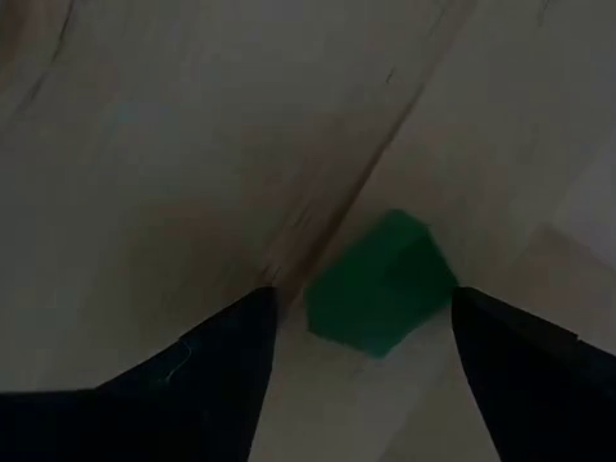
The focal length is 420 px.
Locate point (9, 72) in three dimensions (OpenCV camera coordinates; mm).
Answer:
(-69, -37, 99)

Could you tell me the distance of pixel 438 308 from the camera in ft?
0.357

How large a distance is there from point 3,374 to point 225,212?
7.2cm

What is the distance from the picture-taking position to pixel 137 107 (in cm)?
10.1

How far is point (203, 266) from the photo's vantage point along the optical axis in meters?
0.108

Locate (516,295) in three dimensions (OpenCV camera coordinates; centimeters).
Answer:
(5.7, 1.8, 11.1)

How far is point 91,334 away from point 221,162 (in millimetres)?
56

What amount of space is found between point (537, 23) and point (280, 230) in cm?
8.1

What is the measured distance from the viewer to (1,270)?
10.7 centimetres

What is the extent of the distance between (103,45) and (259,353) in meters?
0.079

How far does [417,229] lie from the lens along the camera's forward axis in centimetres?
10.4

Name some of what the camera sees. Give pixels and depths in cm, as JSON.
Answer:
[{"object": "small green cube", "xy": [377, 282], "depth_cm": 10.6}]

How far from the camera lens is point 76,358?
111mm

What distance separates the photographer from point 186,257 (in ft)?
0.352

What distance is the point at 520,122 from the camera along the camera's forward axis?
0.340 feet
